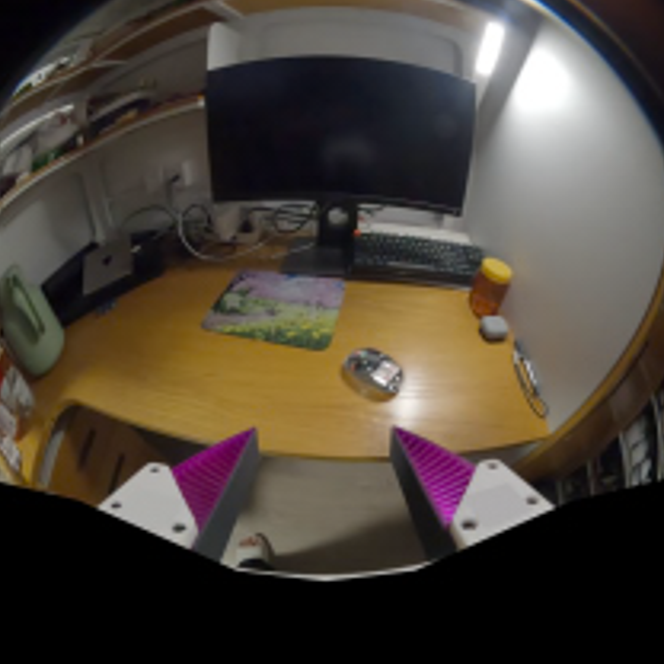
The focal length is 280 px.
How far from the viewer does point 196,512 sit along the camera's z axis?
73 millimetres

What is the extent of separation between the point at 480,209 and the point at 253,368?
0.715 m

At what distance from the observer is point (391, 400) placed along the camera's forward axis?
0.424 metres

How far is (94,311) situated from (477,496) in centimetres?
83.8

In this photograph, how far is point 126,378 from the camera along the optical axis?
414mm

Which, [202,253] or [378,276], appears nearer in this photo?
[378,276]

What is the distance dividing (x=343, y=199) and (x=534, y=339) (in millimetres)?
490

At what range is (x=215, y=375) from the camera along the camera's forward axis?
1.446 ft

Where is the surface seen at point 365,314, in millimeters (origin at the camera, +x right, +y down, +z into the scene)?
(68, -36, 562)

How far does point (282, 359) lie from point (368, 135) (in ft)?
1.488

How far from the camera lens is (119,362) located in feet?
1.439

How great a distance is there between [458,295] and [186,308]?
63.0 cm

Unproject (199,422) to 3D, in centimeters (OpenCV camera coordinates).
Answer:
(-20.1, 13.9, 37.6)

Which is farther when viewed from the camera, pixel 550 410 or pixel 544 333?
pixel 544 333

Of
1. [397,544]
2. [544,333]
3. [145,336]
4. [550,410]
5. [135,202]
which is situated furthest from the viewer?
[397,544]

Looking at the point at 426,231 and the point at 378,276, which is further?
the point at 426,231

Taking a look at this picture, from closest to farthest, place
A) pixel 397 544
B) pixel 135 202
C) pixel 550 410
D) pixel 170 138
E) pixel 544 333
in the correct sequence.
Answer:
pixel 550 410 < pixel 544 333 < pixel 170 138 < pixel 135 202 < pixel 397 544

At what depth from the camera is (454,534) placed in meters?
0.062

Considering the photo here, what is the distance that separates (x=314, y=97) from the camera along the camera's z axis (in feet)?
1.252

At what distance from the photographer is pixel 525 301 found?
0.485m

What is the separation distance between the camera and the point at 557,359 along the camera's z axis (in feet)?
1.242

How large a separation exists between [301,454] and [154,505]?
31.0 centimetres

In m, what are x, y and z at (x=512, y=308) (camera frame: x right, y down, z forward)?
(0.408, -0.052, 0.534)
